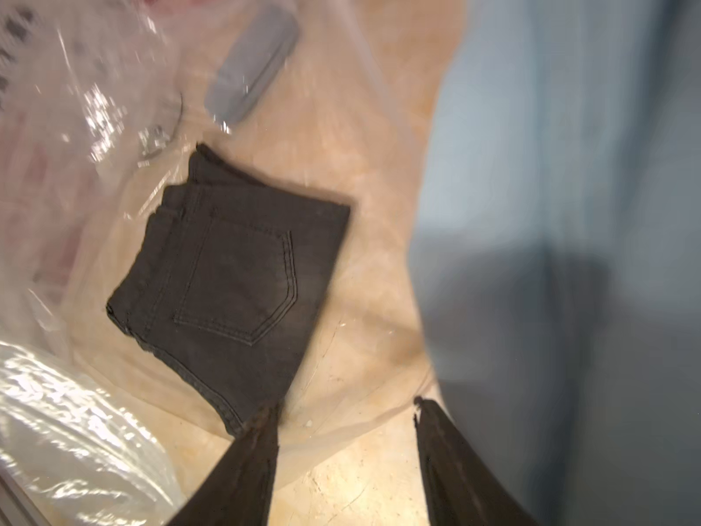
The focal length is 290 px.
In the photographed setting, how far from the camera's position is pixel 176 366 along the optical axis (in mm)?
306

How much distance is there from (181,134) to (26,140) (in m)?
0.26

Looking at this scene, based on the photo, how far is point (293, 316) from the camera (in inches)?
10.96

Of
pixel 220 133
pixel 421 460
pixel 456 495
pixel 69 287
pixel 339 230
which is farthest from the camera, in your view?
pixel 69 287

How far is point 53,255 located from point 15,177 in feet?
0.39

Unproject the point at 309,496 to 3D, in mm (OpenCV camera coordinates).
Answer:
(-35, 188, 255)

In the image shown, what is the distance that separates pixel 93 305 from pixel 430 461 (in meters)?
0.54

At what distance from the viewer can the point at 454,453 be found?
0.07m

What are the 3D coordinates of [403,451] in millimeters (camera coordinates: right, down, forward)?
(41, 137, 233)

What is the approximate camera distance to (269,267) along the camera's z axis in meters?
0.29

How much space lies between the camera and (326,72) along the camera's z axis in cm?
33.6

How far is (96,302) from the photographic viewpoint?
0.43 meters

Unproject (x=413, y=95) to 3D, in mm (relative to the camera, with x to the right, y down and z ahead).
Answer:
(61, -152, 286)

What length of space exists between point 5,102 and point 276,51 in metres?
0.43

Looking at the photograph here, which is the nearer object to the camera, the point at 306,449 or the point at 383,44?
the point at 306,449

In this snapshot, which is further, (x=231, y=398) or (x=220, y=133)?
(x=220, y=133)

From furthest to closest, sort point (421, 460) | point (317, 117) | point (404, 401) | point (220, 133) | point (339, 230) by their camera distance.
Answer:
point (220, 133) → point (317, 117) → point (339, 230) → point (404, 401) → point (421, 460)

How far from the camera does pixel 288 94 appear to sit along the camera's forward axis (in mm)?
352

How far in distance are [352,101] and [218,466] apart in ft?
1.06

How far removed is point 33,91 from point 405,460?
0.70 m

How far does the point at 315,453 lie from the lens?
10.22 inches

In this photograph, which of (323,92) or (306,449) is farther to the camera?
(323,92)

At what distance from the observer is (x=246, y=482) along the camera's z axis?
0.223 feet
